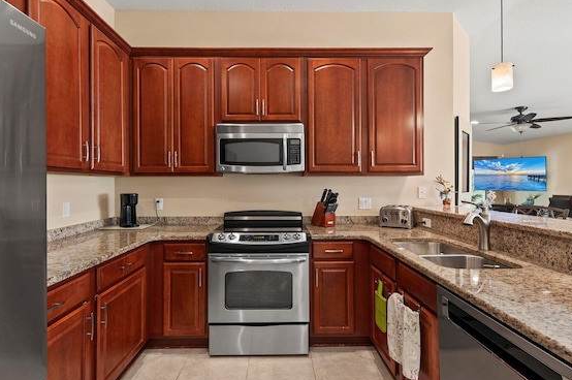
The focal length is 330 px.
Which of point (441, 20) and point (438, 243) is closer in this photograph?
point (438, 243)

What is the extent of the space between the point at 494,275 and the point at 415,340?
1.65ft

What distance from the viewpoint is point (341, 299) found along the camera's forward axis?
2.49 meters

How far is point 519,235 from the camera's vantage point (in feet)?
5.70

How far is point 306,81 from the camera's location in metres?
2.74

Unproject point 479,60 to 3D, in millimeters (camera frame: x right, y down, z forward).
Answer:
(2388, -1605, 4061)

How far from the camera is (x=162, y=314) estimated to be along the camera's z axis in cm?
244

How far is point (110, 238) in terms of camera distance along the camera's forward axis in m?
2.25

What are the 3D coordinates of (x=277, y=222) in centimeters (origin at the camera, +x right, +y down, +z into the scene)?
(-8, 28, 281)

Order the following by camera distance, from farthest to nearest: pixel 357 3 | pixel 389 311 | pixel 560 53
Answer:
pixel 560 53
pixel 357 3
pixel 389 311

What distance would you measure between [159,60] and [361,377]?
2.82m

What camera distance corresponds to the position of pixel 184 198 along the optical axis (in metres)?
3.02

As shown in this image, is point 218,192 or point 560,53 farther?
point 560,53

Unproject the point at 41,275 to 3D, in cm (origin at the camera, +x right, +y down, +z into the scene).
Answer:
(-77, 27, 102)

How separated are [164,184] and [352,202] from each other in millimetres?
1753

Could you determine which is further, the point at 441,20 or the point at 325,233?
the point at 441,20

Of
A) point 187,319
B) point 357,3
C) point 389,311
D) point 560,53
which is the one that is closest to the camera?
point 389,311

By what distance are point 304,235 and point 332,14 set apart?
2.09 m

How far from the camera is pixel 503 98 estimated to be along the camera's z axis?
570cm

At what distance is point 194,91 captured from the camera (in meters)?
2.70

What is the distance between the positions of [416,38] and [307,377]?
299cm

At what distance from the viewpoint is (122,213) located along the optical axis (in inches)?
109

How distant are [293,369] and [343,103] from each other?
205cm
